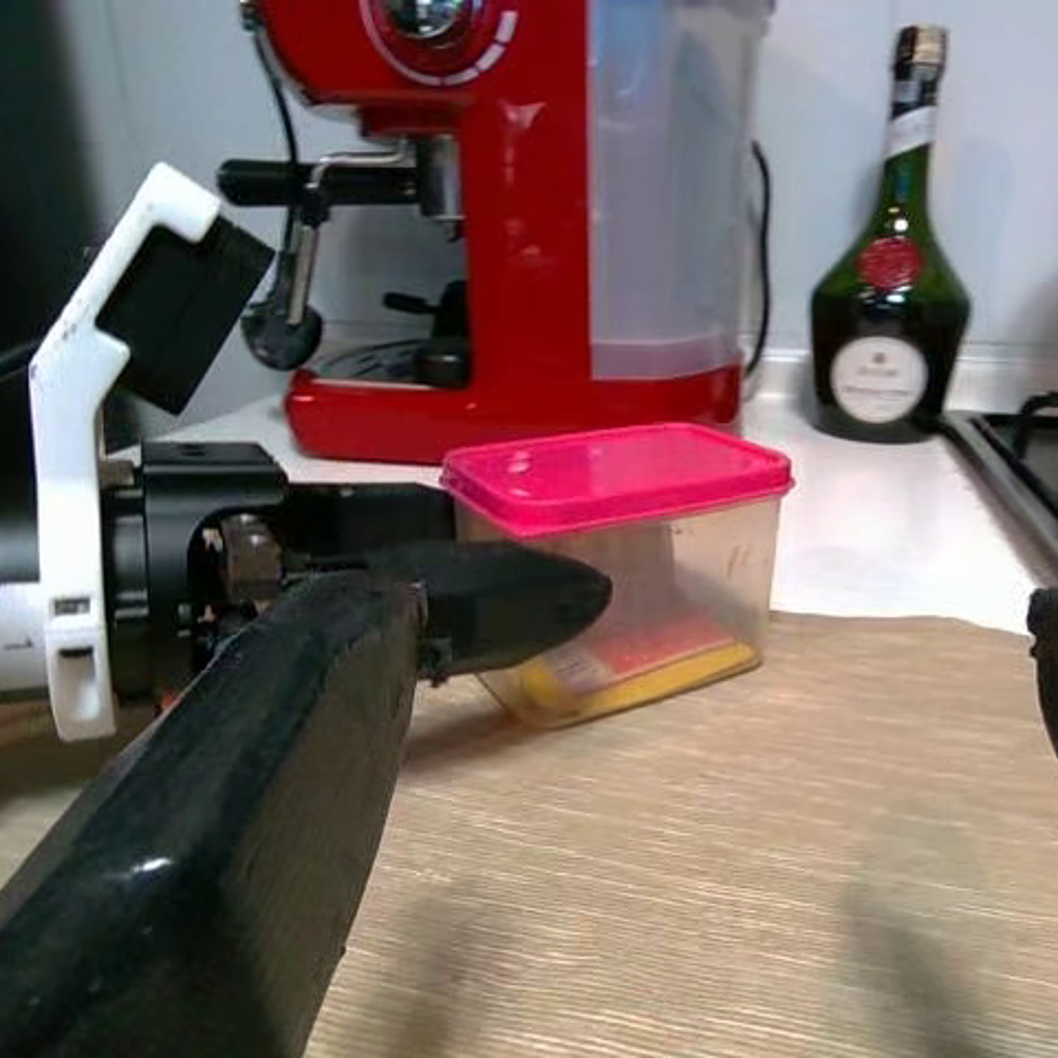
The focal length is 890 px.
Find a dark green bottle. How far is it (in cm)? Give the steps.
Position in the image: (891, 309)
Opposite edges: (887, 442), (896, 56)
Span in pixels = √((896 − 887)² + (442 − 56)²) = 386 px
Actual span ≈ 22.9 cm
Distance from the camera = focal length × actual span / span in pixels = 890 × 22.9 / 386 = 52.8 cm
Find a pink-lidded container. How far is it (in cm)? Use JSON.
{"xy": [671, 508], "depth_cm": 23.6}
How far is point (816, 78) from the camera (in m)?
0.599
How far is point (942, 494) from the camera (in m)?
0.470
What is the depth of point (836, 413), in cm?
57.5
